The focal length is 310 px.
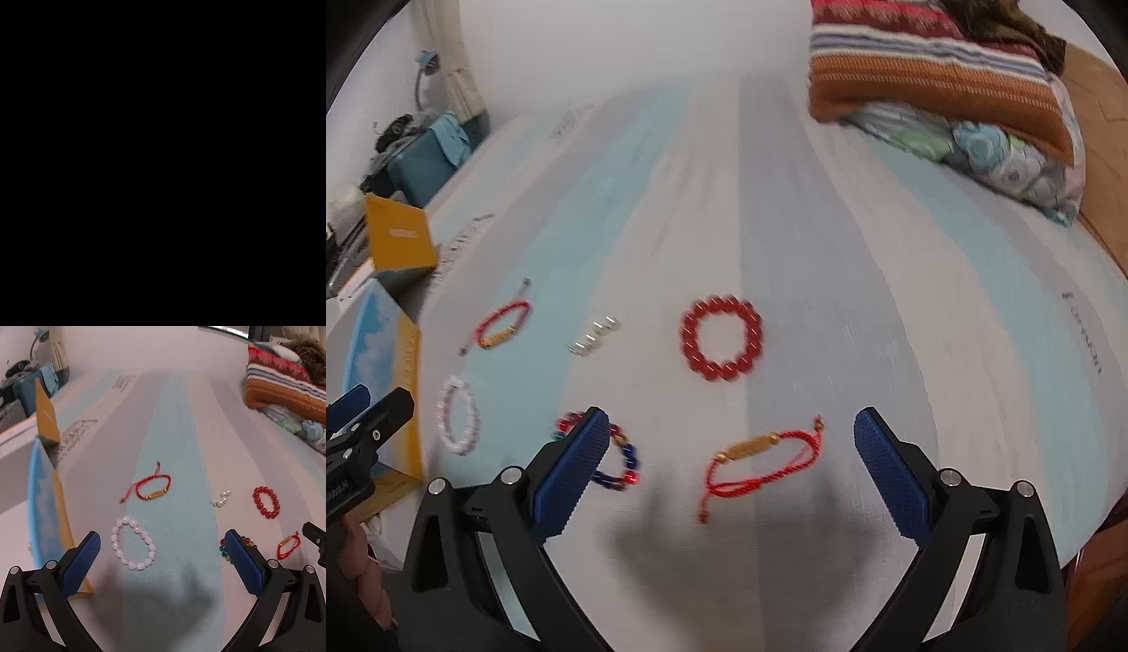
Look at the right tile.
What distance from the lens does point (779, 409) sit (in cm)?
21.5

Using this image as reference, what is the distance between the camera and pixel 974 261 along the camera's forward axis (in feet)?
1.021

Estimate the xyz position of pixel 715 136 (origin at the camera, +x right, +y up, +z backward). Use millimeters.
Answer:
(-40, 387, -542)

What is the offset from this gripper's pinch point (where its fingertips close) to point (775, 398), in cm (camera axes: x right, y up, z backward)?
(2.8, -1.5, -9.1)

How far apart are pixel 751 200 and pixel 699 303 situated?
19.5cm

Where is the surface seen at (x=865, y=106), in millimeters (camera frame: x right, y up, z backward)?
(304, 512, -534)

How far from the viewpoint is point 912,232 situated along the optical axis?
13.59 inches

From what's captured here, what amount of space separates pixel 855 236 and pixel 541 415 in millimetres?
370

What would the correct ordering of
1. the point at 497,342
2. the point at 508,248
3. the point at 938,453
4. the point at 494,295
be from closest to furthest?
the point at 938,453
the point at 497,342
the point at 494,295
the point at 508,248

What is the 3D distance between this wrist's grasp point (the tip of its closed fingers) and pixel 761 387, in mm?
99

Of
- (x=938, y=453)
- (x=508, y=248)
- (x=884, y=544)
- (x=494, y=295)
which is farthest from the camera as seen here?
(x=508, y=248)

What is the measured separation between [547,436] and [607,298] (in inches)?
5.53

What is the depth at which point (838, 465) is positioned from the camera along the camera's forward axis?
189 mm

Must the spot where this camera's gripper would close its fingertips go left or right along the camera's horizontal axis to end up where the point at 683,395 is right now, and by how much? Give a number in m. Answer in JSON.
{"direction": "left", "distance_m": 0.039}

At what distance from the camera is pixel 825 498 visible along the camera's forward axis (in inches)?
6.95

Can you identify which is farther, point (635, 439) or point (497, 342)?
point (497, 342)

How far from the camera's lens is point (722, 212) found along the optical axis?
0.369 meters

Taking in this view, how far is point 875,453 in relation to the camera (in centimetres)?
9.0

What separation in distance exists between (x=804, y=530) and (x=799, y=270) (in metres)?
0.230

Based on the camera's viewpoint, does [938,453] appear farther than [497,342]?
No

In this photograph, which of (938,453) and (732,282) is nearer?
(938,453)

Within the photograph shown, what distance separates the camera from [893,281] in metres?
0.289

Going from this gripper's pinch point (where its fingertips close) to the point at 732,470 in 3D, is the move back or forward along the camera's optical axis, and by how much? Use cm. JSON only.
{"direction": "forward", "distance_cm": 6.0}

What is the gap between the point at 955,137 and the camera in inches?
18.26

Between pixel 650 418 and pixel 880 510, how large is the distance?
0.582 ft

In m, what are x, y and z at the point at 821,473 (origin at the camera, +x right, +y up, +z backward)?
(0.058, -0.099, -0.187)

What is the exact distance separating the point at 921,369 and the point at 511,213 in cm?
64.5
